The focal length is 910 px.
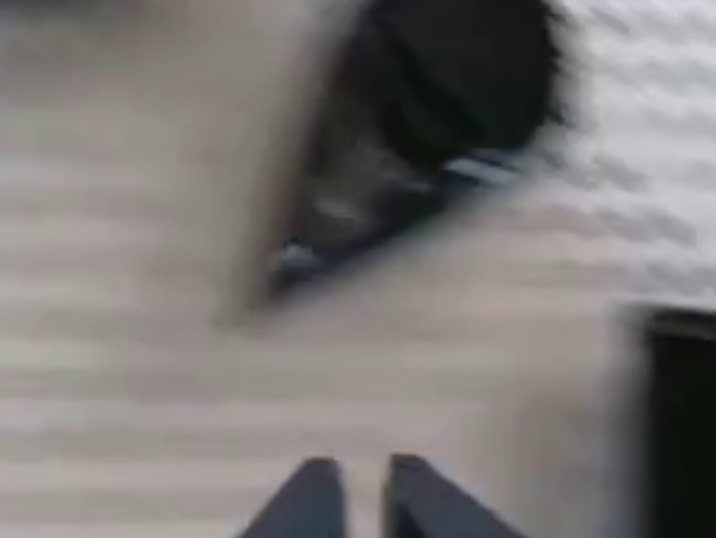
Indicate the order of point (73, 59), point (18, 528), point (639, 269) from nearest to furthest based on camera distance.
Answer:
point (18, 528) → point (73, 59) → point (639, 269)

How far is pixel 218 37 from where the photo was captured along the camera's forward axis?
0.185m

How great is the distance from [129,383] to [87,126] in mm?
51

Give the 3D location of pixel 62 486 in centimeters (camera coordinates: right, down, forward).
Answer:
(-5.4, 4.0, 15.9)

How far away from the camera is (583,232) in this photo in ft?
0.641

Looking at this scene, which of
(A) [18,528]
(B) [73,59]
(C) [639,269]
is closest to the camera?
(A) [18,528]

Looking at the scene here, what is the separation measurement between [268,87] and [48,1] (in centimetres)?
4.7

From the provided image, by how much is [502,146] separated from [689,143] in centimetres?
5.0

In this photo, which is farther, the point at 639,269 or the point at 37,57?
the point at 639,269

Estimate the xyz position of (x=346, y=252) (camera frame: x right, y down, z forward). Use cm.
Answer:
(-0.3, -0.3, 17.4)

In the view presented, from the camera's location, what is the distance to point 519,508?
18.0 cm

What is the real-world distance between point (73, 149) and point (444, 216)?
0.073 metres

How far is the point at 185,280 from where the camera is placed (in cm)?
17.3

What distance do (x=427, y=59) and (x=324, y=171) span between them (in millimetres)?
30

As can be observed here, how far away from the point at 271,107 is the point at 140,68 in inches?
1.07

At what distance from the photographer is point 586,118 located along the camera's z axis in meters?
0.201

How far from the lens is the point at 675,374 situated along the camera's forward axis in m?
0.181

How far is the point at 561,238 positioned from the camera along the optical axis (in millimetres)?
194

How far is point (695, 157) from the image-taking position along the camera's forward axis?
0.673 feet

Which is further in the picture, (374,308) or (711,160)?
(711,160)

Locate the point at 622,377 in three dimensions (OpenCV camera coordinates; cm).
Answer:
(5.4, 2.3, 19.0)

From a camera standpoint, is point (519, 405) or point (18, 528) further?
point (519, 405)

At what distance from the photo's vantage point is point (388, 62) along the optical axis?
176 millimetres
